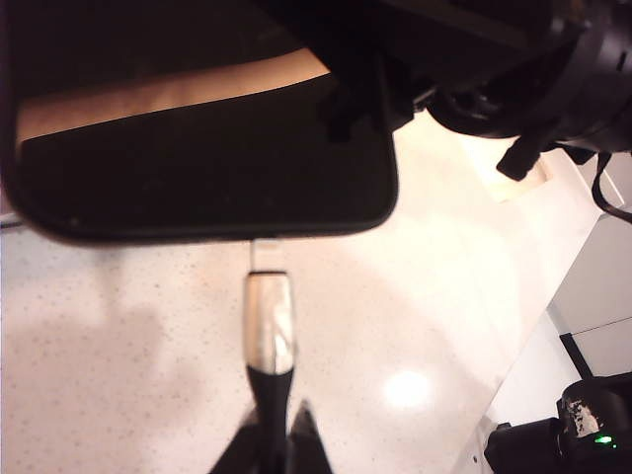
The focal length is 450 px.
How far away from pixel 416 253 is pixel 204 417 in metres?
0.23

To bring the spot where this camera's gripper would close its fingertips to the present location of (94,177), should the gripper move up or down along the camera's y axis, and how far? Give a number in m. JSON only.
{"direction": "up", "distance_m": 0.048}

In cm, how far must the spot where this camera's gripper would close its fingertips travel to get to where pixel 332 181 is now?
5.2

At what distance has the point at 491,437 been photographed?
1.350 feet

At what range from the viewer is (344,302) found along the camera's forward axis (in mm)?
276

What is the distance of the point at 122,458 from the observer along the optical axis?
15.6 cm

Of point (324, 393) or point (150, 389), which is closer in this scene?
point (150, 389)

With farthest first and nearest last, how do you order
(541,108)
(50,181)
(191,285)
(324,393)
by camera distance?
(324,393) > (191,285) > (541,108) > (50,181)

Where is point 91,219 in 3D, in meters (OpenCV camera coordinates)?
(-0.038, -0.003, 0.074)

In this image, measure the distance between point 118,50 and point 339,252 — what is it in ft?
0.73

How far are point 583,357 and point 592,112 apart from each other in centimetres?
220.3

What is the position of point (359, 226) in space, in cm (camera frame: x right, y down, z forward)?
(0.8, -0.3, 9.8)

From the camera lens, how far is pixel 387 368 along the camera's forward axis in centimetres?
27.7

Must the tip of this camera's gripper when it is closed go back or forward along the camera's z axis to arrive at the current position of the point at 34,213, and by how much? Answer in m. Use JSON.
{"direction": "back", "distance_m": 0.024}

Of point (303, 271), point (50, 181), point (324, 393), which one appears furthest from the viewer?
point (303, 271)

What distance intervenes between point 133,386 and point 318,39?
0.455 ft

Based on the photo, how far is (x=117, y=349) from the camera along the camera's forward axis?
170mm

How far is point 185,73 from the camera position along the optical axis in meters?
0.09

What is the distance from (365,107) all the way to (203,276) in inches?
5.27

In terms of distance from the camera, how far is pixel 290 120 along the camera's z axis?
0.10m

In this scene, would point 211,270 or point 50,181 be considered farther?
point 211,270

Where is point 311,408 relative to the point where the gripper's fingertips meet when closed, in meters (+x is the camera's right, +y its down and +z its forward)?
(0.003, 0.046, 0.127)

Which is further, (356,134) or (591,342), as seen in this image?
(591,342)

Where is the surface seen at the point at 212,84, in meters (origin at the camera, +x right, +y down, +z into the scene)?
(-0.022, -0.031, 0.091)

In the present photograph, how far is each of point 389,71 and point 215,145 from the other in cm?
6.0

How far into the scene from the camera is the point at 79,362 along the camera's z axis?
0.523ft

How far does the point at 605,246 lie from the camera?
182.5 centimetres
